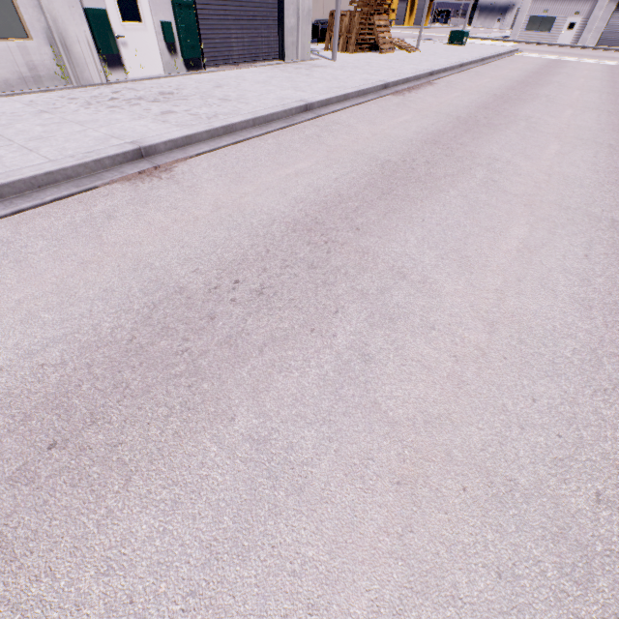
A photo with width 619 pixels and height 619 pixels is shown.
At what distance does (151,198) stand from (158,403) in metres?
3.50

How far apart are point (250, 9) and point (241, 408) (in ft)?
56.3

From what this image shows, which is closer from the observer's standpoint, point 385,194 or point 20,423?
point 20,423

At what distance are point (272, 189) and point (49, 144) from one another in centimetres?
391

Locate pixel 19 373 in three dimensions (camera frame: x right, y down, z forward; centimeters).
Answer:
(-224, 50, 239)

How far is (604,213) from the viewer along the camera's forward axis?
4883 millimetres

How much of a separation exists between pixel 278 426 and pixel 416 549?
1.07m

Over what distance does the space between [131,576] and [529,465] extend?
2448 mm

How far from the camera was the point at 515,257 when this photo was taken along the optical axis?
386 cm

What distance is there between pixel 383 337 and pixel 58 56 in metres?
12.1

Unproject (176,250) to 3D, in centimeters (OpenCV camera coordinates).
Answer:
(-157, -70, 366)

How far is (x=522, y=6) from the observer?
39656 millimetres

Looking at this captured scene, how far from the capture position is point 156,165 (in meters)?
5.34

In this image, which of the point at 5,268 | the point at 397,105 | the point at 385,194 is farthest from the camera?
the point at 397,105

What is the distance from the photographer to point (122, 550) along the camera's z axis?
1.65m

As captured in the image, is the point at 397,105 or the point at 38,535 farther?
the point at 397,105

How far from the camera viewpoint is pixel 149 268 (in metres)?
3.39

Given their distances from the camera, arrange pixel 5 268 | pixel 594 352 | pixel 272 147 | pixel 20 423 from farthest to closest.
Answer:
1. pixel 272 147
2. pixel 5 268
3. pixel 594 352
4. pixel 20 423

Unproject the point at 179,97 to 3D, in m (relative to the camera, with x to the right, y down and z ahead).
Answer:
(-3.46, -5.65, 8.24)

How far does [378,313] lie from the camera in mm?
3037

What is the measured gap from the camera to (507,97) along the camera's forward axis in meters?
11.8

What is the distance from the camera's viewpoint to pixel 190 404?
227 cm

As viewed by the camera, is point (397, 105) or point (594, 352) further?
point (397, 105)
